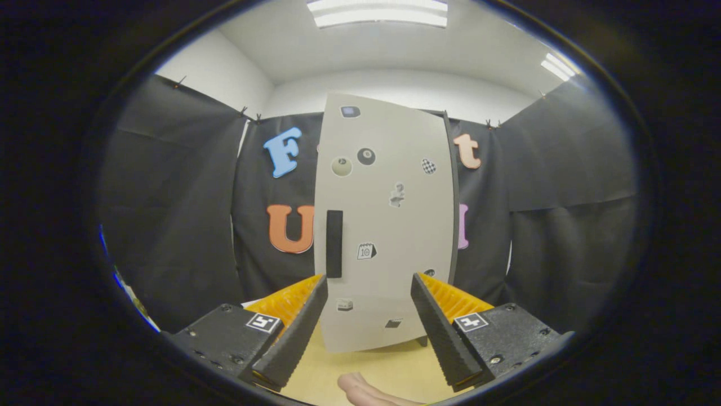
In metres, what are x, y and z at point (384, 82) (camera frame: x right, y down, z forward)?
(0.190, -1.466, 1.419)

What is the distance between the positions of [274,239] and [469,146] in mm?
1414

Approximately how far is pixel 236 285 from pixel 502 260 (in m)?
1.760

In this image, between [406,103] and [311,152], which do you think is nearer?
[311,152]

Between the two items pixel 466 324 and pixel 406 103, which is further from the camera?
pixel 406 103

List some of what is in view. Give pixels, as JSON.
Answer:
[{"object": "grey shoe cabinet", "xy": [388, 226]}]

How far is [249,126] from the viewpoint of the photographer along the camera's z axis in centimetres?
103.0

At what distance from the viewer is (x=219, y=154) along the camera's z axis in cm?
81.7

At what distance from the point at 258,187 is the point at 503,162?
1.672 m

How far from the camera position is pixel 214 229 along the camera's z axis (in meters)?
0.793

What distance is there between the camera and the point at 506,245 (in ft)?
3.171

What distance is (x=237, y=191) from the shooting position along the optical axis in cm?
96.1

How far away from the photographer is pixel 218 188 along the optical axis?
2.740 ft

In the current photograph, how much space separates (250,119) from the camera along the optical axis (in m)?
1.017

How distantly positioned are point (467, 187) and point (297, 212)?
1030mm

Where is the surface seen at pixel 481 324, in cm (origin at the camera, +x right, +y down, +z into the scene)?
(5.8, 6.5, 6.0)

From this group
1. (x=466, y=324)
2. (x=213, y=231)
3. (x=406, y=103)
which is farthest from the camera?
(x=406, y=103)

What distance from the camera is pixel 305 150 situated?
101.7cm
